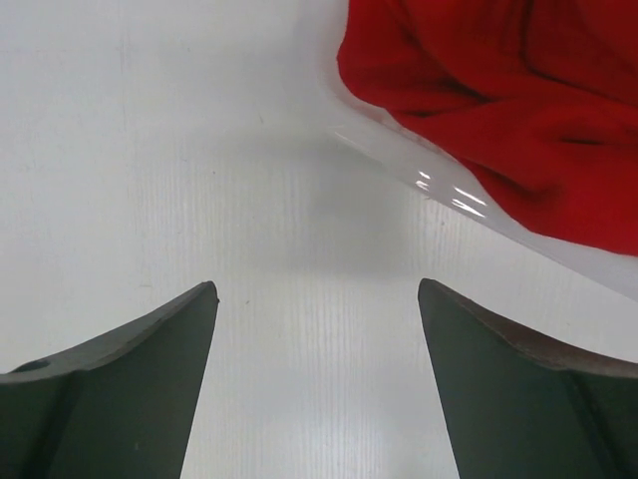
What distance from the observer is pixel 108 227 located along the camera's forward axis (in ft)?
0.987

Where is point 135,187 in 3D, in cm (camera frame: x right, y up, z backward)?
(-13.9, 4.3, -29.1)

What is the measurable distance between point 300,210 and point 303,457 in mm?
207

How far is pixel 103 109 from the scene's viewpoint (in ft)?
0.925

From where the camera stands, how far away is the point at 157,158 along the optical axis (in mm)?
285

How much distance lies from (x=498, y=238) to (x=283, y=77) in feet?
0.605

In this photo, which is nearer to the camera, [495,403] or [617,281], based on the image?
[495,403]

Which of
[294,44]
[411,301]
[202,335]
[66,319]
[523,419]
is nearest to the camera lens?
[523,419]

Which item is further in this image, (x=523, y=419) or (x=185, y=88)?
(x=185, y=88)

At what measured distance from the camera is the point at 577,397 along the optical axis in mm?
59

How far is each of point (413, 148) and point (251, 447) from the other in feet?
0.897

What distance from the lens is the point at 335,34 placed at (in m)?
0.254

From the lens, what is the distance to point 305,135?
0.883ft

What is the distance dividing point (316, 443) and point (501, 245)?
21.4 centimetres

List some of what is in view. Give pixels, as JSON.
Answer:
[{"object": "red cloth", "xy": [498, 90]}]

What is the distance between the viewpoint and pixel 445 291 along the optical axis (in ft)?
0.428

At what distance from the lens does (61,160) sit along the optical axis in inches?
11.57

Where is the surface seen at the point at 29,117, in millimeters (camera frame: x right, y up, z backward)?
(-219, 96, -290)
